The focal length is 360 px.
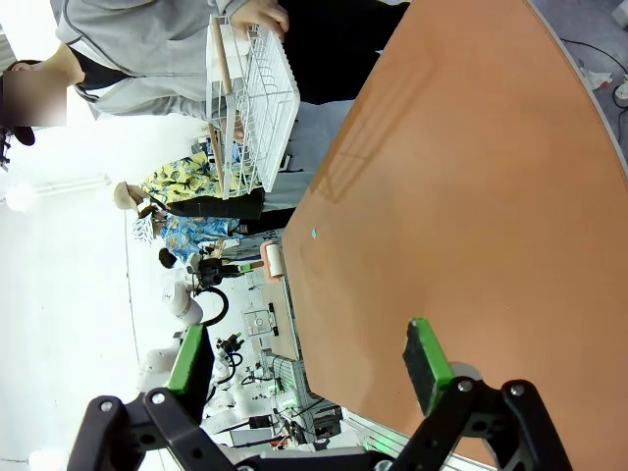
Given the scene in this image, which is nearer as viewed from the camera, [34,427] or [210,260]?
[210,260]

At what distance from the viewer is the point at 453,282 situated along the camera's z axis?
421 millimetres

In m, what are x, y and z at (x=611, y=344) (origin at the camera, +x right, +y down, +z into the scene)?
(0.242, 0.083, 0.207)

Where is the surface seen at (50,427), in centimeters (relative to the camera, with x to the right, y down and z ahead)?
(-296.3, 207.4, 278.7)

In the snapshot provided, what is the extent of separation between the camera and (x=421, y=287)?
19.47 inches

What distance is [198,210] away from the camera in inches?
79.95

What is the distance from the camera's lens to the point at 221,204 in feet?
6.721

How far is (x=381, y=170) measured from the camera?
0.569m

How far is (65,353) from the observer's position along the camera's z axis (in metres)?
3.116

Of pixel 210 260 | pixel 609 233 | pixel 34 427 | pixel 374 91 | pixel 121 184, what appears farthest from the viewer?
pixel 34 427

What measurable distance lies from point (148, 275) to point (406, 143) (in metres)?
3.828

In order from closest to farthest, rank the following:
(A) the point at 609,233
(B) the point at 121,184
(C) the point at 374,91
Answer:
1. (A) the point at 609,233
2. (C) the point at 374,91
3. (B) the point at 121,184

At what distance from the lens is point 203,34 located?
0.608 m

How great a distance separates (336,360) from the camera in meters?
0.913

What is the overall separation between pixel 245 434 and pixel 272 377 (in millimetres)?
547

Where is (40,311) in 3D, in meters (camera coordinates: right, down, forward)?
(-3.112, 0.785, 3.130)

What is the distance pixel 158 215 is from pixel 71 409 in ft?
8.740

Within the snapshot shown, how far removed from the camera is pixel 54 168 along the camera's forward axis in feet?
10.358

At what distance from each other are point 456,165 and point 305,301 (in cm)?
84.5

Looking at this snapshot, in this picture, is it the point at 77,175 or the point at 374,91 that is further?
the point at 77,175

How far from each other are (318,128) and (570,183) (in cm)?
270.4

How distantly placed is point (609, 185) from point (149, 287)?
4.081m

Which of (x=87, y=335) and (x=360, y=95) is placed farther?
(x=87, y=335)
